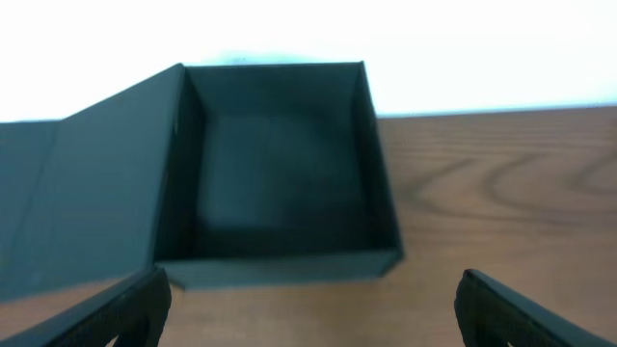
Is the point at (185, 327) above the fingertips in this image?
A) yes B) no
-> B)
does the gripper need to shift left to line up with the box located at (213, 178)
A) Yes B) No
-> A)
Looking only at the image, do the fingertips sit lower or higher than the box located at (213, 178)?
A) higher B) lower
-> B)
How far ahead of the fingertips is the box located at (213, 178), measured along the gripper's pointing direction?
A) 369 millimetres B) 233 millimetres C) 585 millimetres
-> B)
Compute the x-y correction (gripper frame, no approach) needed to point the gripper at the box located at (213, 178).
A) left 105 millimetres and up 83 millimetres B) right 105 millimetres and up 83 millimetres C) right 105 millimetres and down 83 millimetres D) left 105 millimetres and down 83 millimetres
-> D)
